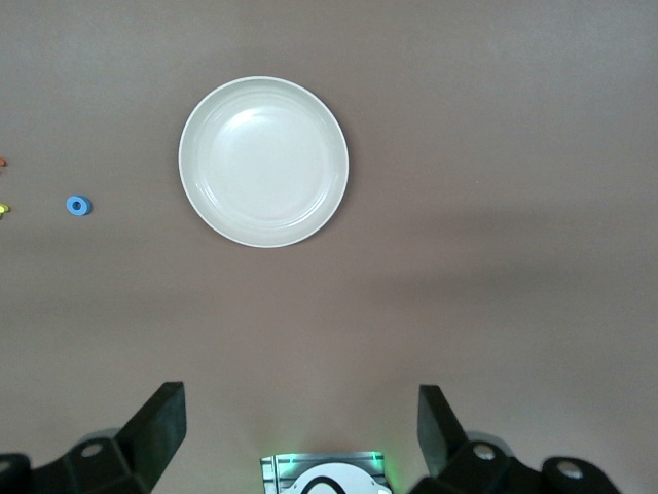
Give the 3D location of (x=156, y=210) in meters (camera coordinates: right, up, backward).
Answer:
(-0.223, 0.049, -0.507)

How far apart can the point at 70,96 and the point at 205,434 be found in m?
0.50

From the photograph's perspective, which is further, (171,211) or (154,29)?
(171,211)

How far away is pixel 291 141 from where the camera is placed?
480 mm

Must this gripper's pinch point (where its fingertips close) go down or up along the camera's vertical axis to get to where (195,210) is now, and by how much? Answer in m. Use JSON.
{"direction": "up", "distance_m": 0.106}

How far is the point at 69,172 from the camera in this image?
1.605 ft

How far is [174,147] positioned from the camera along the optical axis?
1.589 ft

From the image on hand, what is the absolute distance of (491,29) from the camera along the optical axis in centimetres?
45.3

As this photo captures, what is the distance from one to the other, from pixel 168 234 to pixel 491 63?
45.1 centimetres

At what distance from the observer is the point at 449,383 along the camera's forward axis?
0.59m

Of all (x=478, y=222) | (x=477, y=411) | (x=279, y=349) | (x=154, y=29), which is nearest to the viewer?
(x=154, y=29)

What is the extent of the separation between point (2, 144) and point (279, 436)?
54.4 cm

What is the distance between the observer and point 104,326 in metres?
0.55

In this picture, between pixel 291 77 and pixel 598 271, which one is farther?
pixel 598 271

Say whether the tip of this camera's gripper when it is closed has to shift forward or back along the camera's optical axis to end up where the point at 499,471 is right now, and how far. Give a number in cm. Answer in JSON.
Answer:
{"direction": "back", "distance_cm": 6.7}

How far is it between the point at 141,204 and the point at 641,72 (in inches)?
24.84

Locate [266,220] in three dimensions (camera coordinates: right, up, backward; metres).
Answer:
(-0.082, 0.035, -0.507)

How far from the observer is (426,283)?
1.790ft

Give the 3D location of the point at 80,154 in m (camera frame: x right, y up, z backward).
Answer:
(-0.308, 0.115, -0.483)

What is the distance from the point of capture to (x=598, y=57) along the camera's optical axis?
464 millimetres

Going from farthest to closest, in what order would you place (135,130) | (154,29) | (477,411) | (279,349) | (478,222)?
(477,411)
(279,349)
(478,222)
(135,130)
(154,29)

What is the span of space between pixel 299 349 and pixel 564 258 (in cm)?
38.8

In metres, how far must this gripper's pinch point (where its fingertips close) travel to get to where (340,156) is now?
0.35

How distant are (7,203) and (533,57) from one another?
0.67 meters

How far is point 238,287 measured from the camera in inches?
21.31

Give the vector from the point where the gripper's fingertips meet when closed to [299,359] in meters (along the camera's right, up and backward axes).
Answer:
(-0.035, -0.101, -0.413)

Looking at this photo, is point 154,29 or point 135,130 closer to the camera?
point 154,29
